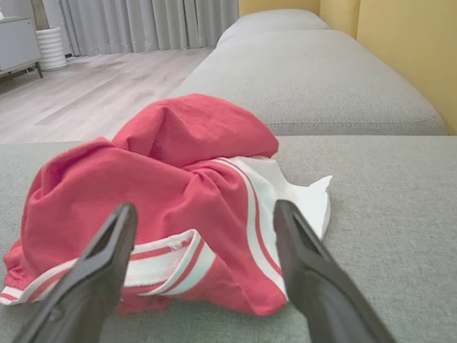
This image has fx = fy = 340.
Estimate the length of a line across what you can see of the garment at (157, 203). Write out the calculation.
Physical size ≈ 20.6 cm
Edge pixels: (27, 194), (329, 216)
Apparent size = √((329 - 27)² + (216 - 194)²) = 303 px
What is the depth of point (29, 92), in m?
2.491
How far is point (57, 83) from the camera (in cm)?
266.0
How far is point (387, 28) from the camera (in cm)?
99.9
